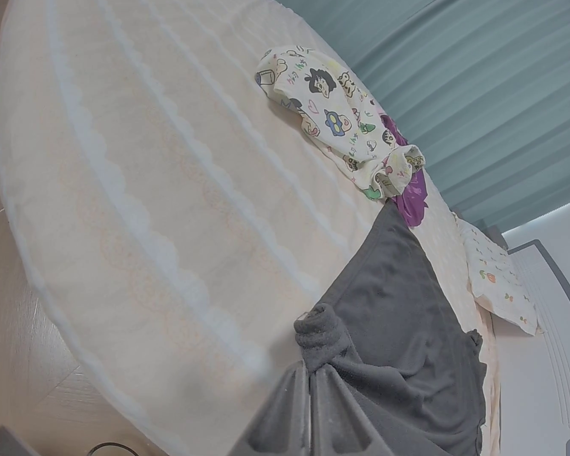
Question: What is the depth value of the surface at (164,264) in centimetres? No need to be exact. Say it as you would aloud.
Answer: Twelve centimetres.

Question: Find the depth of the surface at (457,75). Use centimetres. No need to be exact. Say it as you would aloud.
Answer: One hundred two centimetres.

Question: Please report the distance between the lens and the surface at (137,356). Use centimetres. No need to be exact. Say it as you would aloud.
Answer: Nine centimetres.

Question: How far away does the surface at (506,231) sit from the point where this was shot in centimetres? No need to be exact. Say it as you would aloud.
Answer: One hundred eighteen centimetres.

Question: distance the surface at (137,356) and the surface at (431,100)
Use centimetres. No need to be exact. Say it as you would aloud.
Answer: One hundred seventy-seven centimetres.

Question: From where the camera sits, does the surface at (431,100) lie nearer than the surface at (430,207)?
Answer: Nope.

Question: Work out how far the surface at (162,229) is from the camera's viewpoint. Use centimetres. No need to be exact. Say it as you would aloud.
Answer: Thirteen centimetres.

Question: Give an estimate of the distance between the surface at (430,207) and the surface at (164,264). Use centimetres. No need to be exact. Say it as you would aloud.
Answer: Eighty-four centimetres.

